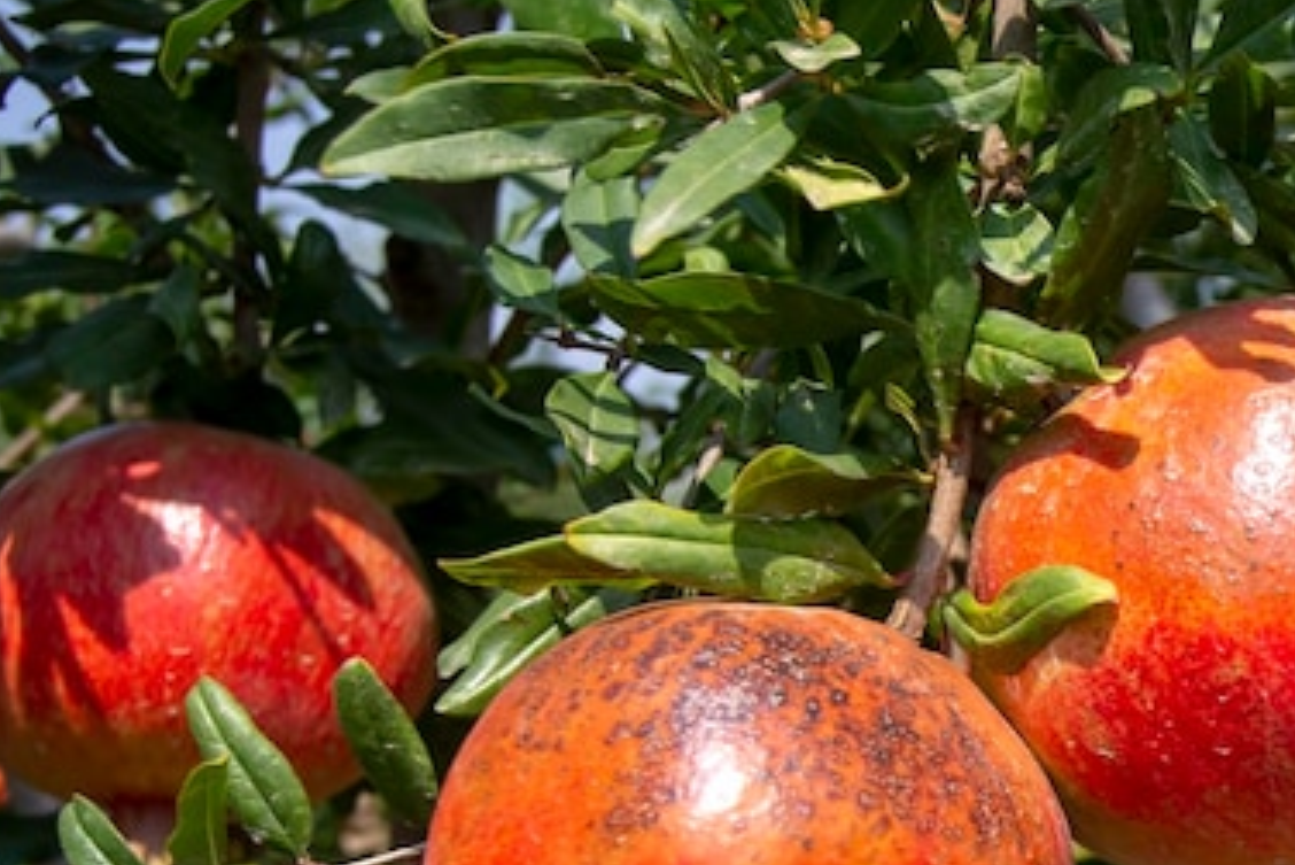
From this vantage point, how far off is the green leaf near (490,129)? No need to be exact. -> Approximately 468 millimeters.
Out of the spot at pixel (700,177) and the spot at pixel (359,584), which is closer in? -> The spot at pixel (700,177) is nearer the lens.
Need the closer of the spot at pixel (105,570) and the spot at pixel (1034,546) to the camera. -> The spot at pixel (1034,546).
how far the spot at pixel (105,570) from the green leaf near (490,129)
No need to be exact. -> approx 148 millimeters
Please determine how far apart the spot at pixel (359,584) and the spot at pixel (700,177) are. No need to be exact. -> Around 172 millimeters, point to point.
